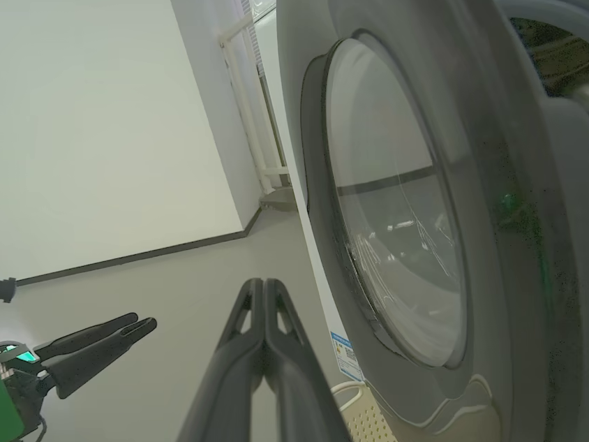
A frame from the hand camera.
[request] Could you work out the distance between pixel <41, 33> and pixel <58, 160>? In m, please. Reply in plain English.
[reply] I get 0.59 meters.
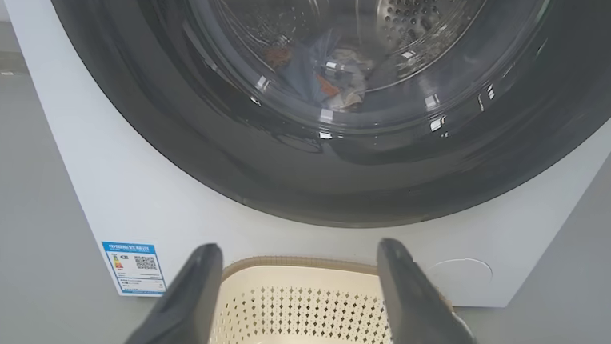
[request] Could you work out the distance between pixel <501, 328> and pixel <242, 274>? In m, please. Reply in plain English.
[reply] I get 0.38 meters.
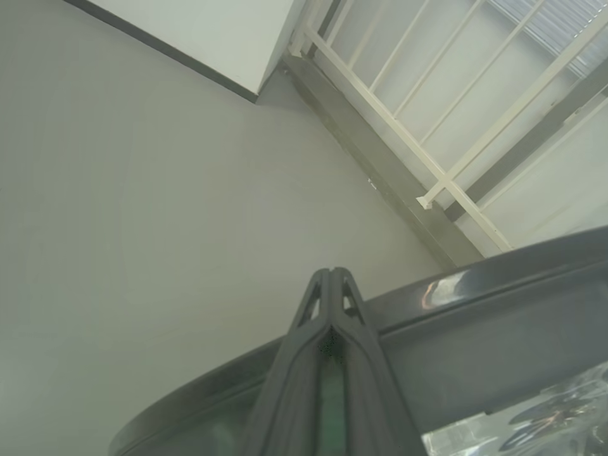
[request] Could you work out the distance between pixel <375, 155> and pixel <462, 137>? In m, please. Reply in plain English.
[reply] I get 0.33 meters.
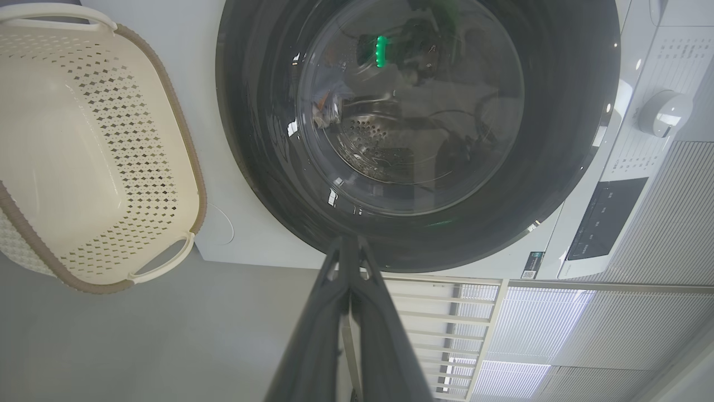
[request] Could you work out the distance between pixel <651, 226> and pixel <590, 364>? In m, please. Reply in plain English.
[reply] I get 0.50 meters.
